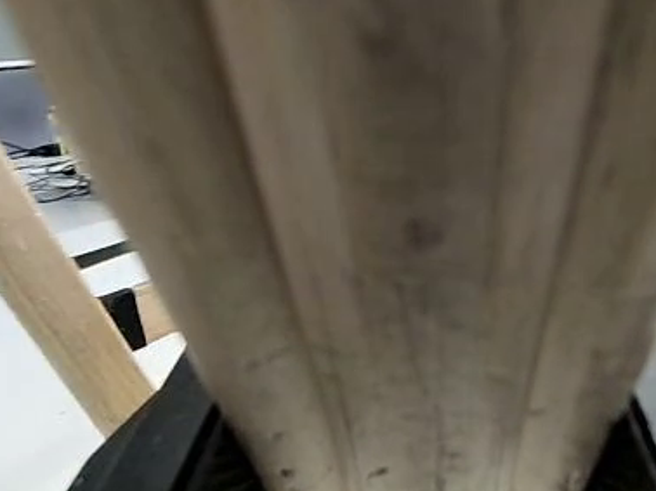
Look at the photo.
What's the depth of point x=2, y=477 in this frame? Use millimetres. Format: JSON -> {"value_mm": 341}
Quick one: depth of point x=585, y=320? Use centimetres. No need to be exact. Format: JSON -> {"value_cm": 5}
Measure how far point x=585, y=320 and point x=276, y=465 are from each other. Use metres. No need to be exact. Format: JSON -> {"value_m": 0.04}
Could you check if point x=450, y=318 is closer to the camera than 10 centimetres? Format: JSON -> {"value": true}
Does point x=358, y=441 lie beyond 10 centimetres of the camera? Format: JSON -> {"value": false}
